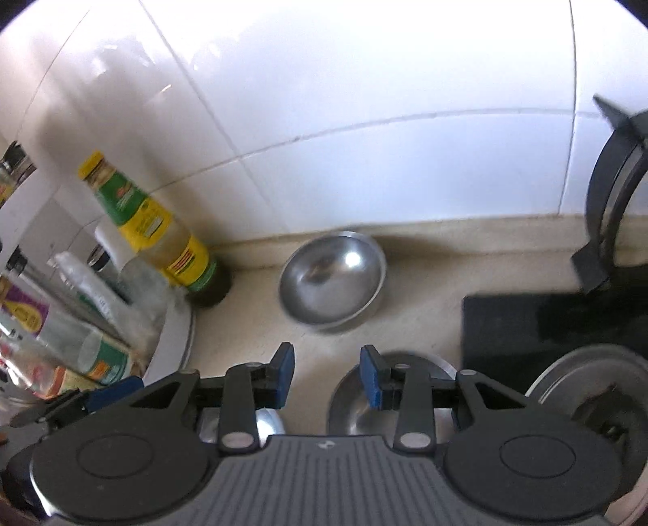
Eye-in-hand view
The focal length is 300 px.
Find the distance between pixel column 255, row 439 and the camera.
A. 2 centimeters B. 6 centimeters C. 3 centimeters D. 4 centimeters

B. 6 centimeters

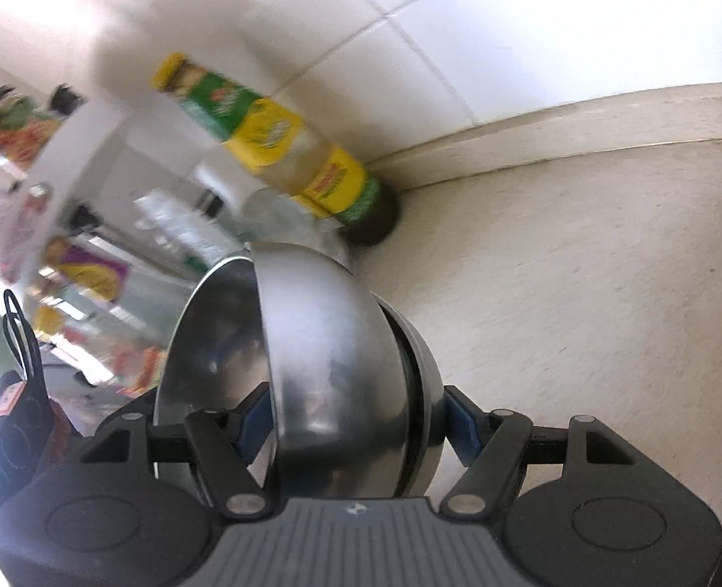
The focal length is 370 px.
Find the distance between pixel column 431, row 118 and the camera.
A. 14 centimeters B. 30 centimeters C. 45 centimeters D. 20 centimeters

B. 30 centimeters

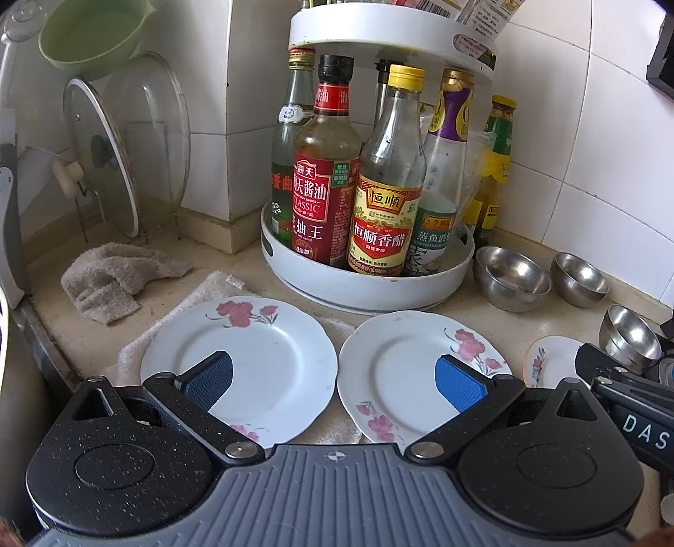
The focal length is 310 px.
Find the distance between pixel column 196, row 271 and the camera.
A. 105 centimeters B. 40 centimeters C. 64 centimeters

B. 40 centimeters

